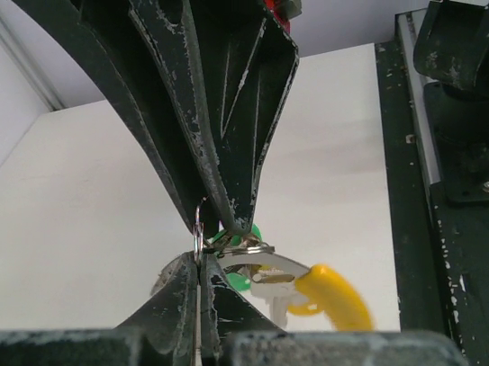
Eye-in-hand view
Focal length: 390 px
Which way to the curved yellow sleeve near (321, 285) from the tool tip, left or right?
right

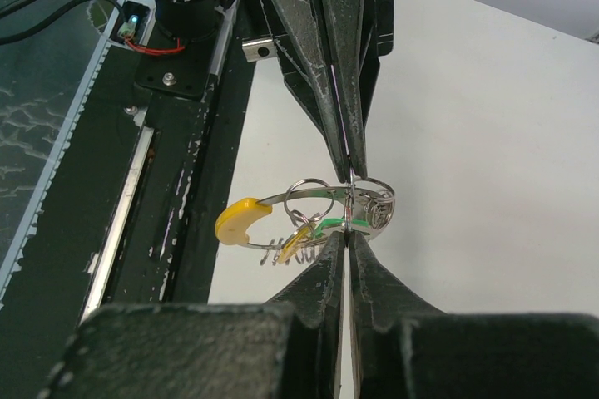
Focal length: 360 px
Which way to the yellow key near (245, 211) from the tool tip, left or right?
left

